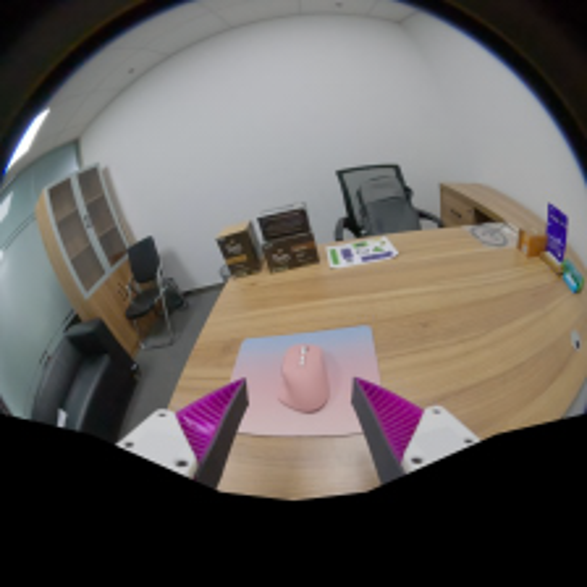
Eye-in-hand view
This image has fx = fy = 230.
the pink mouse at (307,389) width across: 6.1 cm.
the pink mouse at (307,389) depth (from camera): 30.6 cm.
